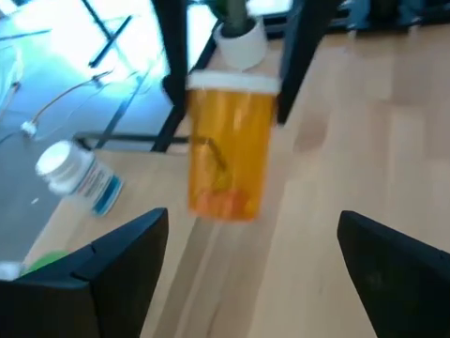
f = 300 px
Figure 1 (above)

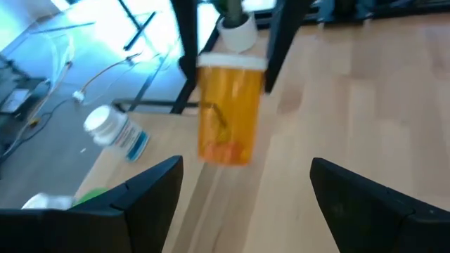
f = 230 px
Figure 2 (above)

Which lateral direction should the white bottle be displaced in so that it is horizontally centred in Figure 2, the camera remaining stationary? right
